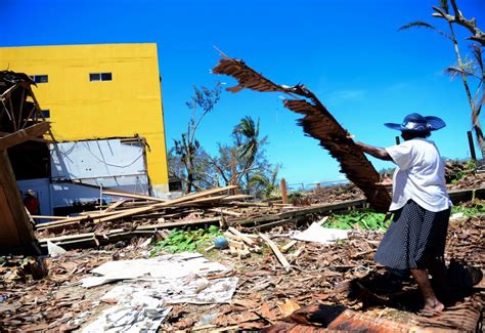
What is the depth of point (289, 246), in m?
6.973
